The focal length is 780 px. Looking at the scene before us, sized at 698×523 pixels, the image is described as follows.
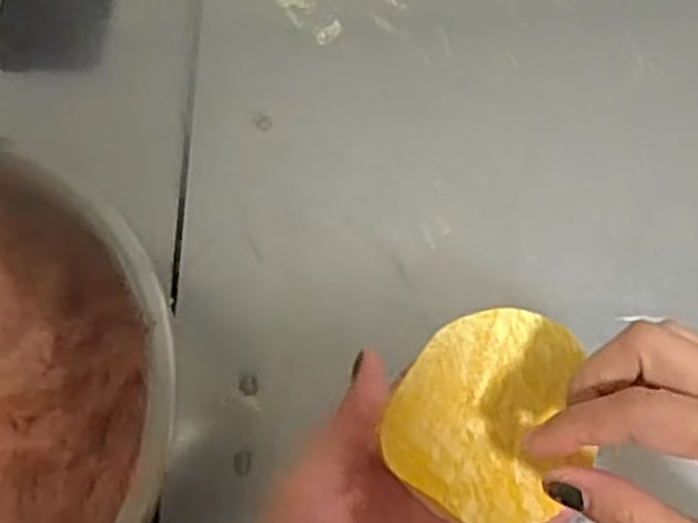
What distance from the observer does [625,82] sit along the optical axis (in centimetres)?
52.2

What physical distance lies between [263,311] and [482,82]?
0.704ft

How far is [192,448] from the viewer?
1.585 feet

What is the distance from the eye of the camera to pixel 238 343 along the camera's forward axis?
500 mm

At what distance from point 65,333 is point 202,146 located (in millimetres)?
169

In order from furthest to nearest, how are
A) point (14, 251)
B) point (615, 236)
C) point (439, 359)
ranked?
point (615, 236), point (14, 251), point (439, 359)

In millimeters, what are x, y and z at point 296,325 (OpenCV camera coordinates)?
(-32, 40, 503)

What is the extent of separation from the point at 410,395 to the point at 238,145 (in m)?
0.278

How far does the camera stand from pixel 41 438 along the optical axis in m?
0.404

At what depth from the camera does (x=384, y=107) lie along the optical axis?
53.4 cm

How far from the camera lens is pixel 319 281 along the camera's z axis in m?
0.510

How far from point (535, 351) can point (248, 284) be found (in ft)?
0.794

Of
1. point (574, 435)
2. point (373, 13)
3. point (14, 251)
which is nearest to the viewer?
point (574, 435)

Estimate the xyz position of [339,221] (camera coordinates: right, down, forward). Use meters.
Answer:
(-0.006, -0.027, 0.517)

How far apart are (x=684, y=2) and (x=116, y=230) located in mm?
421

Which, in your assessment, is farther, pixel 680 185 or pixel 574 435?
pixel 680 185

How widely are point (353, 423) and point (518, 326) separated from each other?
77 mm

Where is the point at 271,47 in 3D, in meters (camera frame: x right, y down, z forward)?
(-0.055, -0.153, 0.555)

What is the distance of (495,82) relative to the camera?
0.529 metres

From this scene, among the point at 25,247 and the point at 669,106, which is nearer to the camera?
the point at 25,247

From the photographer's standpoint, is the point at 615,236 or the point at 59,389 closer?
the point at 59,389

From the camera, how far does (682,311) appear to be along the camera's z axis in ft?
1.588

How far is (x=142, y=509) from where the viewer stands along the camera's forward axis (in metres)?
0.371
